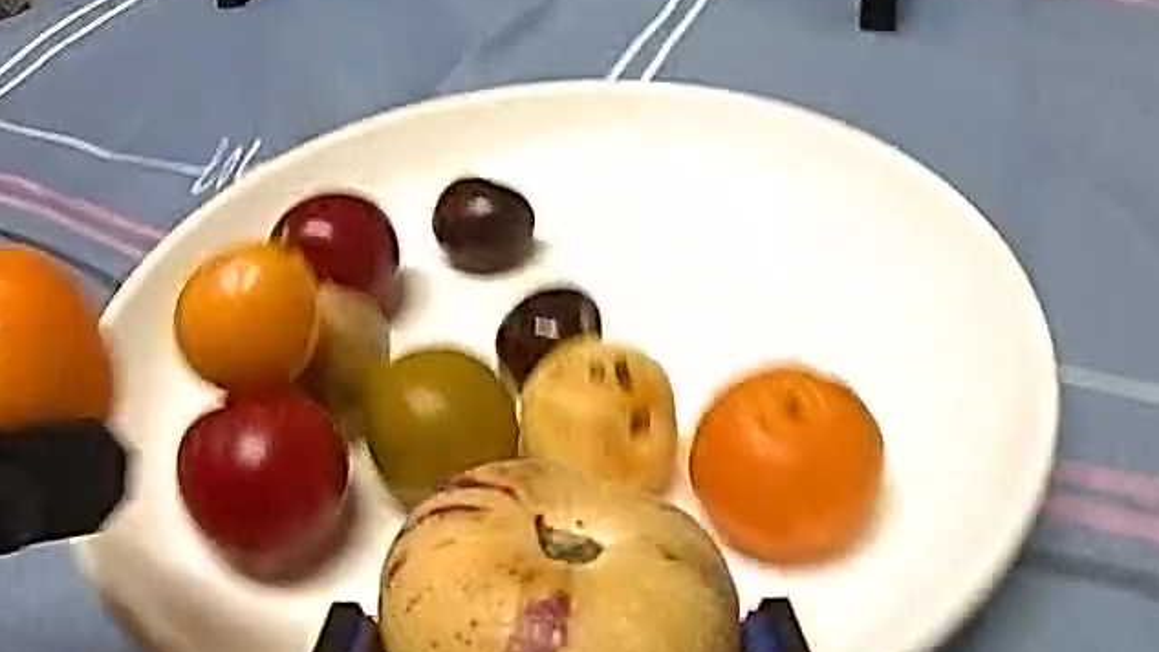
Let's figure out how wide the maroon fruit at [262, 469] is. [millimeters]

40 mm wide.

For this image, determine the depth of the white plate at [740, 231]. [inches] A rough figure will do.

About 14 in.

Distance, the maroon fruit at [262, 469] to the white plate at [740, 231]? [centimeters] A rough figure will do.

It's about 17 cm.

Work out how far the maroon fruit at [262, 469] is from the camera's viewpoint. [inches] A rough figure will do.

The maroon fruit at [262, 469] sits about 10 in away.

